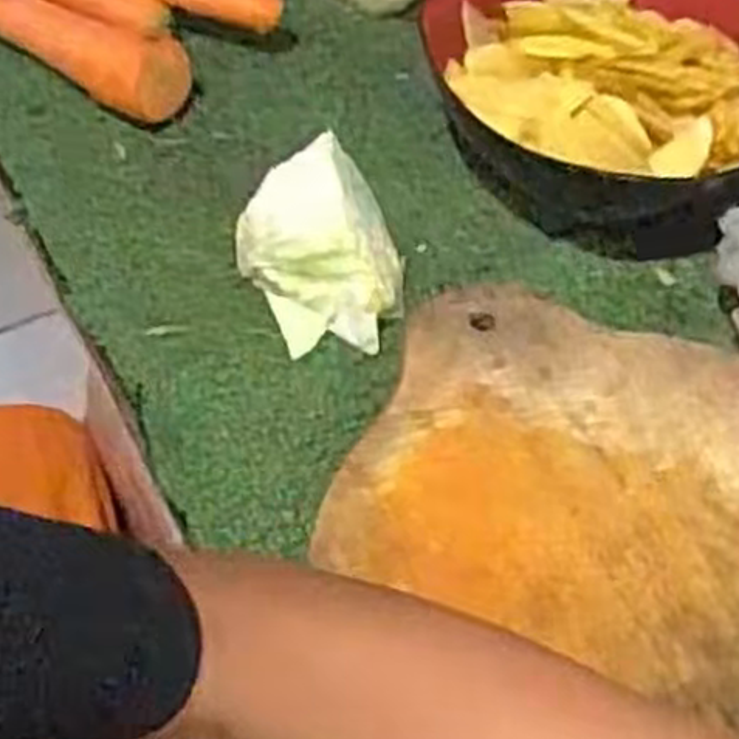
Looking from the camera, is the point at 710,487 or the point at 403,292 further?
the point at 403,292

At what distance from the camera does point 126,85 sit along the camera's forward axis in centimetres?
58.8

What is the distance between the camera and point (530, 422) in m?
0.468

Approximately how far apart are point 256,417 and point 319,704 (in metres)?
0.173

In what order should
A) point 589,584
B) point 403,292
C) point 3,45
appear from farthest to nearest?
point 3,45 > point 403,292 > point 589,584

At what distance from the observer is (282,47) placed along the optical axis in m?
0.647

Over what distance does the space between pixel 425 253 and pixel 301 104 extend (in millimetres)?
122

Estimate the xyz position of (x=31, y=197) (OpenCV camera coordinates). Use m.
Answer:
(-0.164, -0.083, 0.566)

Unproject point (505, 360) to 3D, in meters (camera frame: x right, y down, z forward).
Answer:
(0.057, -0.004, 0.487)

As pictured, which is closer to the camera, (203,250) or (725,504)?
(725,504)

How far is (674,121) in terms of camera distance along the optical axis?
0.566 m

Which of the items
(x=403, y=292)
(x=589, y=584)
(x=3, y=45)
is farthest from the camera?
(x=3, y=45)

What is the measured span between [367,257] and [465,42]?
139mm

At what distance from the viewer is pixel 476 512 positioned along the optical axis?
1.459 ft

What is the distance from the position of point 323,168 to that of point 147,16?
0.622 ft

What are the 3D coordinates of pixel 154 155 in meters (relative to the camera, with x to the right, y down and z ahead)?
(-0.109, -0.108, 0.592)

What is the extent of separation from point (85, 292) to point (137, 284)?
0.076 feet

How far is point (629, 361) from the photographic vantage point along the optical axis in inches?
18.97

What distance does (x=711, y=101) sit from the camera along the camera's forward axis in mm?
555

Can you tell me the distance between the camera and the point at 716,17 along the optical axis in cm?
59.6

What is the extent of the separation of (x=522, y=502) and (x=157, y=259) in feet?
0.699

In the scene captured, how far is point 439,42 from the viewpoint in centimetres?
58.6
